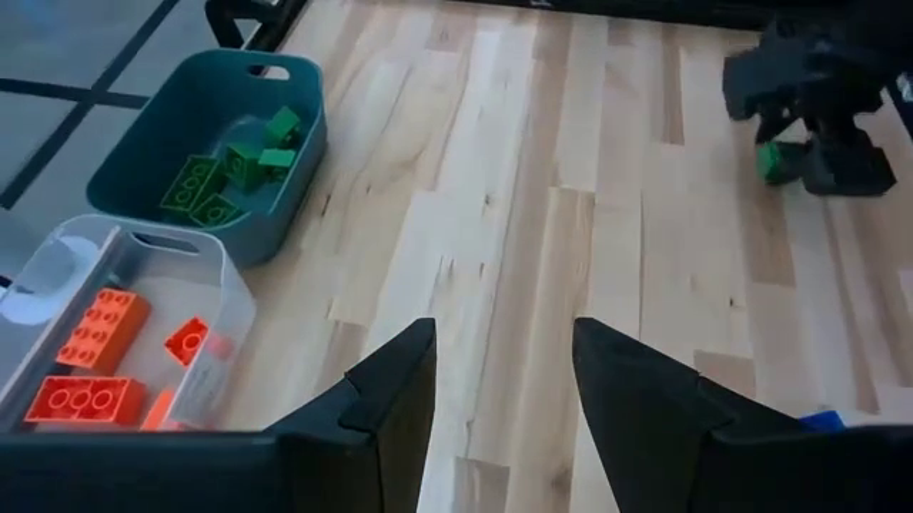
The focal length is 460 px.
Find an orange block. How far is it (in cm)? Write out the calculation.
Pixel: (106, 332)
Edge pixels: (82, 319), (127, 346)
Size in the image = sqrt((127 - 82)**2 + (346 - 319)**2) = 52 px
Actual size ~ 4.0 cm
Distance = focal length * actual size / size in the image = 460 * 4.0 / 52 = 35.4 cm
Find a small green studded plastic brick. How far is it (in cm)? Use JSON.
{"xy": [217, 211], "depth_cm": 43.9}
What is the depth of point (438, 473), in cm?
32.8
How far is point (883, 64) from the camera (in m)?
0.319
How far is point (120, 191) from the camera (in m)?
0.391
